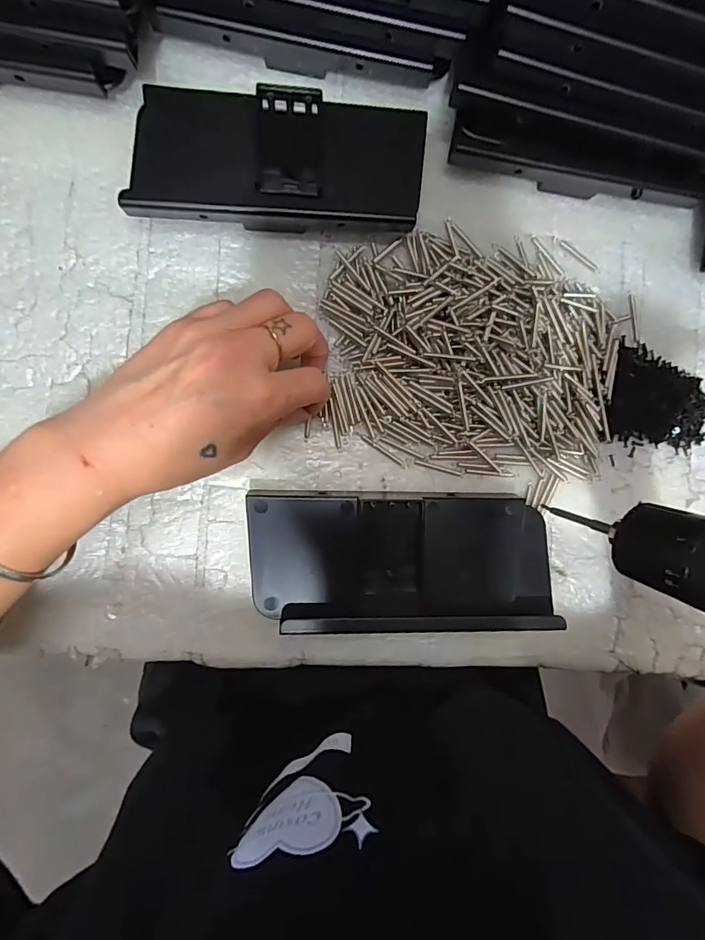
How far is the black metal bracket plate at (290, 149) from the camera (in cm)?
28.1
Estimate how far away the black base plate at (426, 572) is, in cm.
28.1
